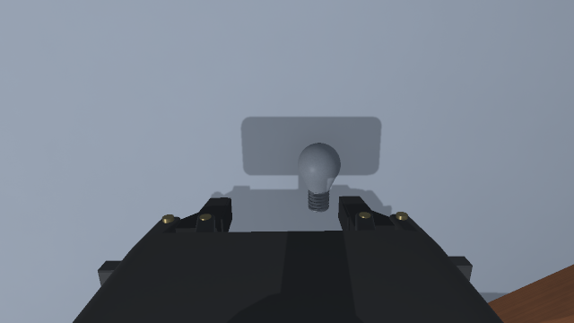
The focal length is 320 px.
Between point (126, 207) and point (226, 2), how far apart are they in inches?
5.99

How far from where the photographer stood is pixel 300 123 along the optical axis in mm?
204

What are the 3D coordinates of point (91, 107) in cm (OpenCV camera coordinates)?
(-12.2, -3.4, 20.1)

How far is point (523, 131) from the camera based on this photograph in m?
0.205

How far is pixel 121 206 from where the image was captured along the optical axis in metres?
0.225

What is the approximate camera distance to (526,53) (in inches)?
7.44

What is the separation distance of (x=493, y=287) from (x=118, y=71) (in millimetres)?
308

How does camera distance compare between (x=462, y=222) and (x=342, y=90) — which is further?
(x=462, y=222)

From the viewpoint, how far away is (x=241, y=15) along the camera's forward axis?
183 mm

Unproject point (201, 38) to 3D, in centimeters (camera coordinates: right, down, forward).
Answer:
(-5.0, -7.2, 18.7)

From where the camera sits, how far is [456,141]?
20.8 centimetres

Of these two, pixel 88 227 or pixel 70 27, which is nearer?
pixel 70 27

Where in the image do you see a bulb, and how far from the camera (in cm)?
[318,173], 18.7 cm

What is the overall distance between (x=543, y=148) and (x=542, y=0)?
91 mm

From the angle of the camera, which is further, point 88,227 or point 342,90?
point 88,227

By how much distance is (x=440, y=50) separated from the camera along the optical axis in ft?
0.619

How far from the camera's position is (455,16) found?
18.2 centimetres

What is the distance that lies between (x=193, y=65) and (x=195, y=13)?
28mm
